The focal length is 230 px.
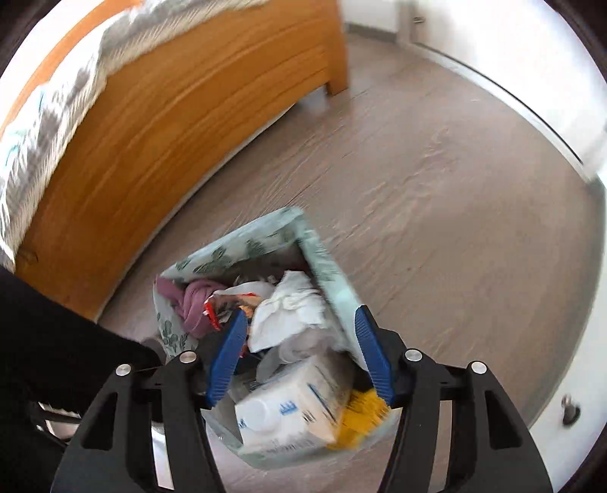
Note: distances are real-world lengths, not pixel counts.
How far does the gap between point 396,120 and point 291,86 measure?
0.928 feet

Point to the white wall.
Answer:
(531, 45)

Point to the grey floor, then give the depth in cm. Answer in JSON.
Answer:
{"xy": [436, 182], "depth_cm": 43.6}

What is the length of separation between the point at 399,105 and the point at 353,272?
1.615ft

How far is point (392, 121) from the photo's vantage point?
19.93 inches

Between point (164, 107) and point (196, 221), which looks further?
point (196, 221)

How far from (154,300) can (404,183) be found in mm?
494

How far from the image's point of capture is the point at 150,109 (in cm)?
28.9

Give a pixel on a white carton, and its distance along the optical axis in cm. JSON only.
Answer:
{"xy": [292, 413], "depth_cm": 14.8}

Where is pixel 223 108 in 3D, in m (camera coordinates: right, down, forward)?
(-0.164, -0.298, 0.401)

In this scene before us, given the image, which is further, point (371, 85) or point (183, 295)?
point (371, 85)

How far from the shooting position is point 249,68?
36.0 centimetres

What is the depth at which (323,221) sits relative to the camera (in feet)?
1.53

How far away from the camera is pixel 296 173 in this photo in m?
0.52

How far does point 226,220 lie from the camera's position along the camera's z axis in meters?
0.52

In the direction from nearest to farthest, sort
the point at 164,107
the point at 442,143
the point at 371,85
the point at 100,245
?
1. the point at 164,107
2. the point at 100,245
3. the point at 442,143
4. the point at 371,85

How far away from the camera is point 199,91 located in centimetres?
33.3

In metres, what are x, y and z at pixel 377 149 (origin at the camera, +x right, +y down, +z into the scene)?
(0.176, -0.239, 0.490)

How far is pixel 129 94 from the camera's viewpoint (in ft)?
0.77

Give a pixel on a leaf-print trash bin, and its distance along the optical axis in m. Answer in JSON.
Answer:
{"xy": [242, 250], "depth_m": 0.264}

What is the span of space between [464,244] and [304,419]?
0.43 metres
